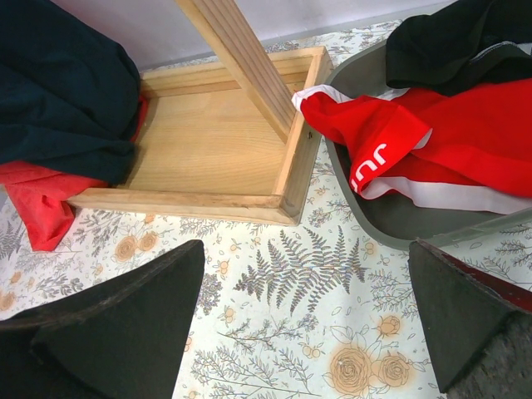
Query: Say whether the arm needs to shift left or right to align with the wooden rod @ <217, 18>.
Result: left
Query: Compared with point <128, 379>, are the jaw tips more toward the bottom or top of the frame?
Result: top
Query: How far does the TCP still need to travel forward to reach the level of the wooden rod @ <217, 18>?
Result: ~23.5 centimetres
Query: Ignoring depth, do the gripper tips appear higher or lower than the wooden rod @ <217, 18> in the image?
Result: lower
